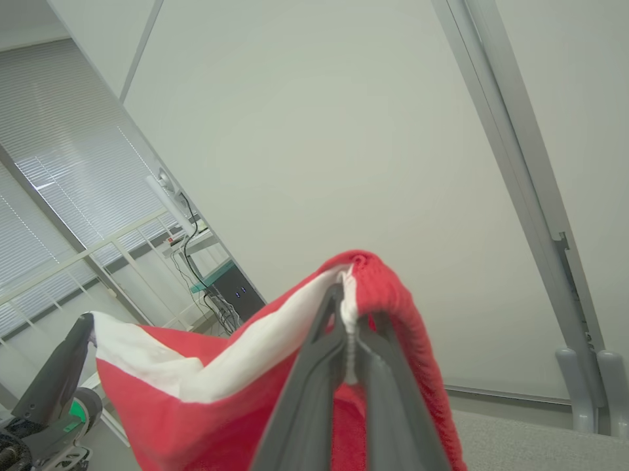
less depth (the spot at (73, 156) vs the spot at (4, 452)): the spot at (4, 452)
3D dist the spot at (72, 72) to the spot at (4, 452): 3.331 meters
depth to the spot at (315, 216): 0.812 meters
